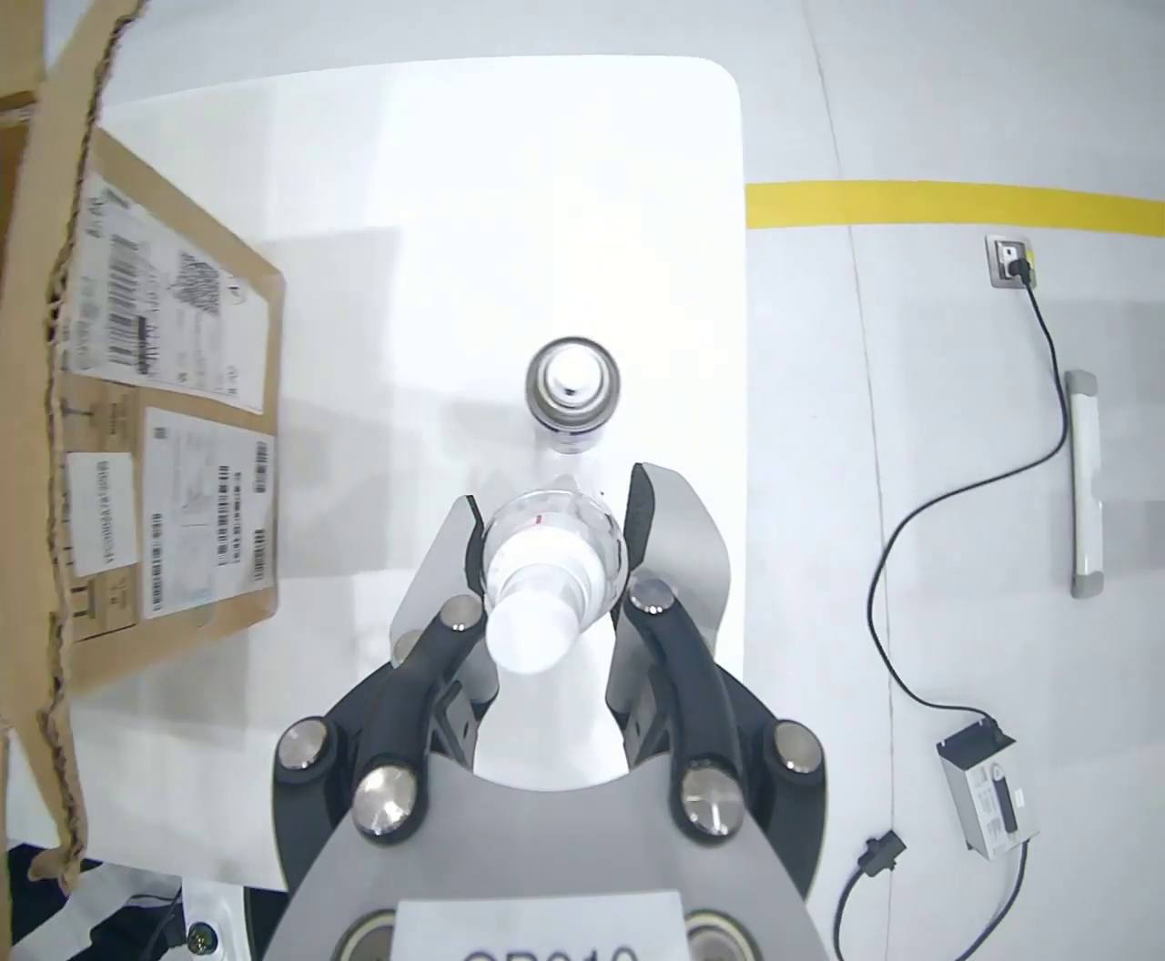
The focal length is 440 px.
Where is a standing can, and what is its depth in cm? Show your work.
Location: (572, 388)
Edge pixels: (526, 394), (619, 394)
Size in pixels = 619 − 526 = 93 px
Real size ≈ 4.1 cm
Distance from the camera = focal length × real size ÷ size in pixels = 440 × 4.1 ÷ 93 = 19.4 cm
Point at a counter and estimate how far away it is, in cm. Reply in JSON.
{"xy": [408, 300], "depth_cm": 29.0}
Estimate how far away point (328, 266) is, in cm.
29.3
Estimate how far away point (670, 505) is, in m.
0.108
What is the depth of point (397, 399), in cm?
29.0
